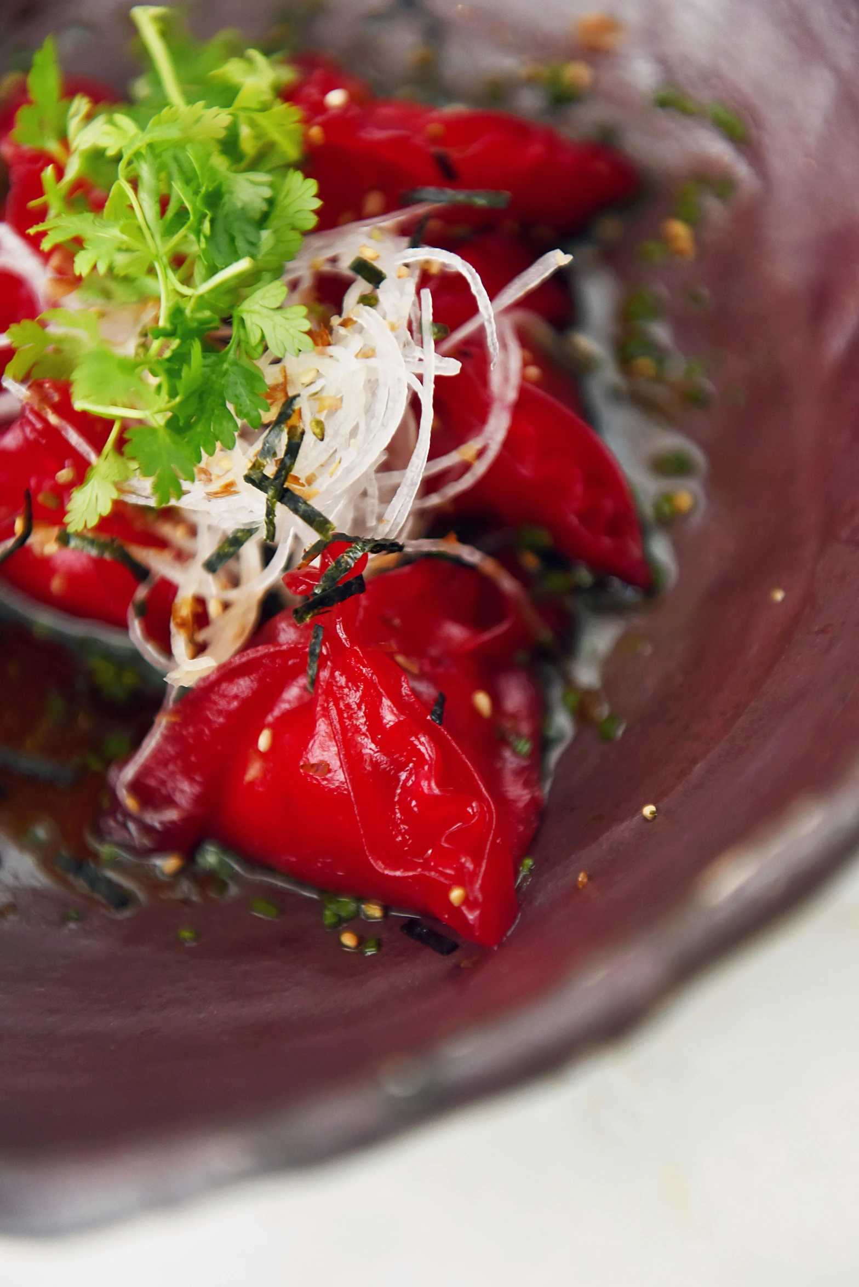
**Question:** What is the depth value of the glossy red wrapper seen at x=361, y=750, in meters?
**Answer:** Approximately 0.179 m.

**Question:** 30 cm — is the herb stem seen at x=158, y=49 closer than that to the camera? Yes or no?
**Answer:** yes

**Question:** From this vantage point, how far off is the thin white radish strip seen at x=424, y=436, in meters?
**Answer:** 0.184 m or so.

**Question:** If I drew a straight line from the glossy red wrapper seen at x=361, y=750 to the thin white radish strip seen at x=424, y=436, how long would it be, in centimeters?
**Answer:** Roughly 4.3 cm in a straight line.

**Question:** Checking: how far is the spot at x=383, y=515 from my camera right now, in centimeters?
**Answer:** Around 19.2 cm.

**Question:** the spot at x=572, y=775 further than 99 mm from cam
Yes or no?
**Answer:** yes

